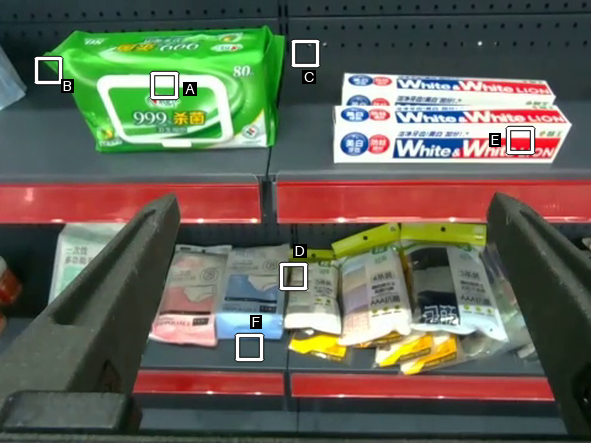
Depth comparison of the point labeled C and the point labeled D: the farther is the point labeled D.
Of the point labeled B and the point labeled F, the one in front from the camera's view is the point labeled B.
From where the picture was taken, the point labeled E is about 14.5 inches away.
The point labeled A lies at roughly 13.9 inches from the camera.
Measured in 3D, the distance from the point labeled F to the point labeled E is 21.1 inches.
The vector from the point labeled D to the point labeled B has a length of 20.2 inches.
